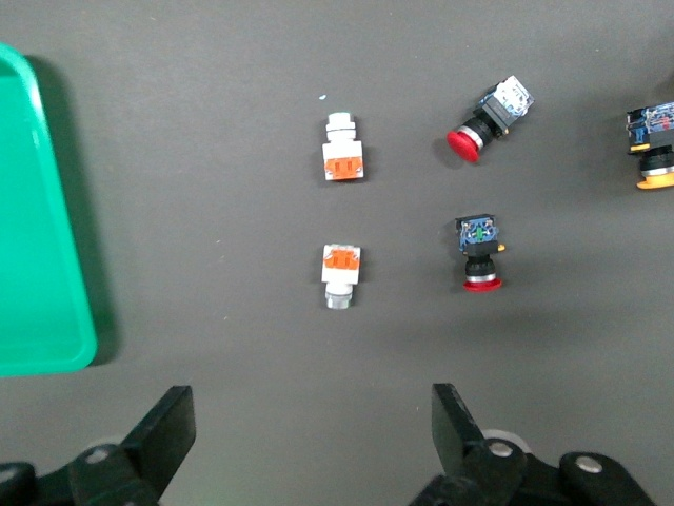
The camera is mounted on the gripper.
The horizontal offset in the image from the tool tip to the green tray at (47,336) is thirty-two centimetres left.
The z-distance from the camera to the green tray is forty-six centimetres.
